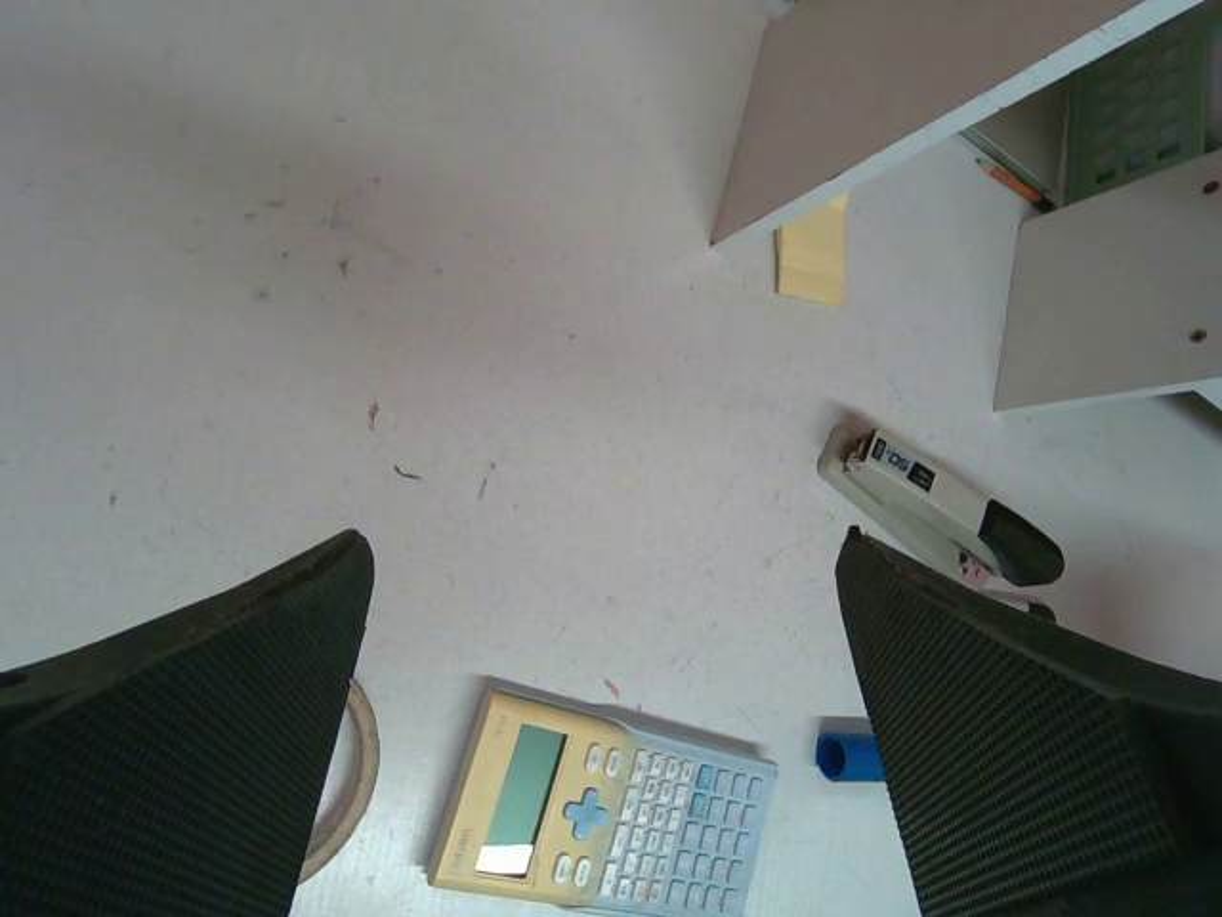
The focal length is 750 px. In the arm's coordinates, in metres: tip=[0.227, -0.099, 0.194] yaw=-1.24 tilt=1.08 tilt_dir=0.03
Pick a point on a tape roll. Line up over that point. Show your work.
Tape roll: at (359, 767)
Where the gripper would land: (389, 549)
Gap right in the image ≈ -0.010 m
Gap up in the image ≈ -0.085 m
Image right, in the arm's axes = (cos(yaw), sin(yaw)) = (cos(-1.24), sin(-1.24)) = (0.325, -0.946)
Image up, in the arm's axes = (-sin(yaw), cos(yaw)) = (0.946, 0.325)
Move = gap right × image right + gap up × image up = -0.010 × (0.325, -0.946) + (-0.085) × (0.946, 0.325) = (-0.084, -0.018) m
Goal = tip + move = (0.227, -0.099) + (-0.084, -0.018) = (0.143, -0.117) m
Length of the move = √((-0.084)² + (-0.018)²) = 0.086 m
Lined up before the move (within 0.02 m)? 0.086 ≥ 0.02, so no
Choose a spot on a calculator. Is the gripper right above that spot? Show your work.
Calculator: at (611, 824)
Where the gripper would land: (389, 549)
Gap right in the image ≈ 0.097 m
Gap up in the image ≈ -0.121 m
Image right, in the arm's axes = (cos(yaw), sin(yaw)) = (cos(-1.24), sin(-1.24)) = (0.325, -0.946)
Image up, in the arm's axes = (-sin(yaw), cos(yaw)) = (0.946, 0.325)
Move = gap right × image right + gap up × image up = 0.097 × (0.325, -0.946) + (-0.121) × (0.946, 0.325) = (-0.083, -0.131) m
Goal = tip + move = (0.227, -0.099) + (-0.083, -0.131) = (0.144, -0.230) m
Length of the move = √((-0.083)² + (-0.131)²) = 0.155 m
Lined up (within 0.02 m)? 0.155 ≥ 0.02, so no
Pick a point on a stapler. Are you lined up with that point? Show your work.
Stapler: at (936, 505)
Where the gripper would land: (389, 549)
Gap right in the image ≈ 0.282 m
Gap up in the image ≈ 0.023 m
Image right, in the arm's axes = (cos(yaw), sin(yaw)) = (cos(-1.24), sin(-1.24)) = (0.325, -0.946)
Image up, in the arm's axes = (-sin(yaw), cos(yaw)) = (0.946, 0.325)
Move = gap right × image right + gap up × image up = 0.282 × (0.325, -0.946) + 0.023 × (0.946, 0.325) = (0.113, -0.259) m
Goal = tip + move = (0.227, -0.099) + (0.113, -0.259) = (0.340, -0.358) m
Length of the move = √(0.113² + (-0.259)²) = 0.283 m
Lined up (within 0.02 m)? 0.283 ≥ 0.02, so no
